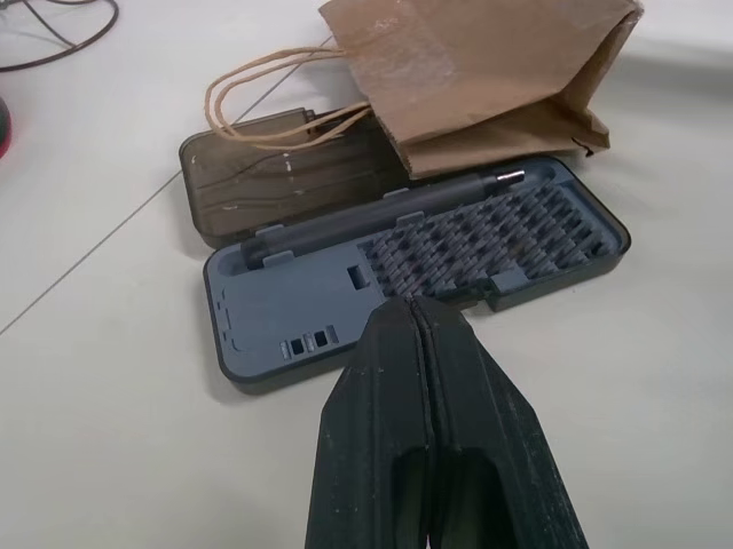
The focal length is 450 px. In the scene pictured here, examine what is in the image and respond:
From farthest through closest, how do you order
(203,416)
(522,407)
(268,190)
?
(268,190)
(203,416)
(522,407)

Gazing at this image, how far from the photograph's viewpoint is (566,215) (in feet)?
0.740

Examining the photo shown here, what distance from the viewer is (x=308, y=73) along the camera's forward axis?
0.353 m

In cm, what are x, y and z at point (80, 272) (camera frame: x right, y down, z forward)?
(-15.8, -0.2, 24.7)

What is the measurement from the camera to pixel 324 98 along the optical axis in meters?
0.332

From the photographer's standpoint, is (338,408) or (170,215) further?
(170,215)

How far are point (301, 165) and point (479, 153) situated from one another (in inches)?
4.02

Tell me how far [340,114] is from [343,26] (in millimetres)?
80

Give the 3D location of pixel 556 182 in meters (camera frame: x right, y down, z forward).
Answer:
(0.101, -0.050, 0.239)

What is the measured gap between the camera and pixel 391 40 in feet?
0.972

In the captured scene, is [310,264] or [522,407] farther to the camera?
[310,264]

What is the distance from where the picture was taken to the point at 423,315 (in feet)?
0.266

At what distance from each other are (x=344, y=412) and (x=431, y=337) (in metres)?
0.019

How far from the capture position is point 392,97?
0.262m

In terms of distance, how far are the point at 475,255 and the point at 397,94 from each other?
112mm

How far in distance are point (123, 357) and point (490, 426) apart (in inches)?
7.95

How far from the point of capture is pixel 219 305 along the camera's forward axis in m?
0.209

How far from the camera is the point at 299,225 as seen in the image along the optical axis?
23.0cm

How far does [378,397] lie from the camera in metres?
0.064

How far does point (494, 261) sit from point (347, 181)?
97mm

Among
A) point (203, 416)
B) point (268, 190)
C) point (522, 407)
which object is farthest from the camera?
point (268, 190)

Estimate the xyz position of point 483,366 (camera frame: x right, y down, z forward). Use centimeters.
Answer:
(1.8, 1.4, 7.0)
